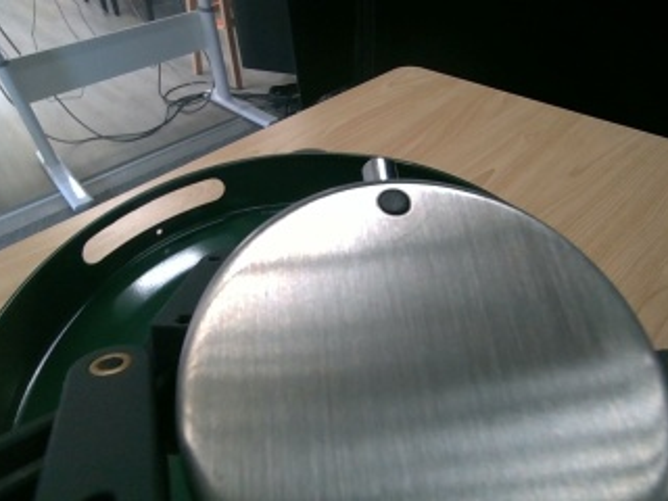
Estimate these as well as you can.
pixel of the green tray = <26, 303>
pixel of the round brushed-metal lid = <424, 345>
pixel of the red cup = not visible
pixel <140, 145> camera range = 1.817 metres
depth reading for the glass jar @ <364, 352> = not in the image
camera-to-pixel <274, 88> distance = 2.143 metres
